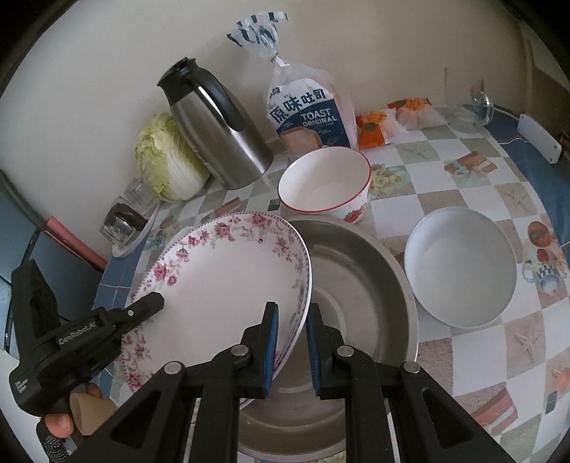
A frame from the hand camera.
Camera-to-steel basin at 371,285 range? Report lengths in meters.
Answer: 0.182m
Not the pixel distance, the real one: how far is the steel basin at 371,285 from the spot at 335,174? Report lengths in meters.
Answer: 0.170m
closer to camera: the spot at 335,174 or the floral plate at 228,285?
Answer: the floral plate at 228,285
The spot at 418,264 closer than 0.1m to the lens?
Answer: no
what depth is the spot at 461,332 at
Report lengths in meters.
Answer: 0.152m
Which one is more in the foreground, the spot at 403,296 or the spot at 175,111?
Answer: the spot at 403,296
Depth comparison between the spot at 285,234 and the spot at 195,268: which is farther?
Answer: the spot at 195,268
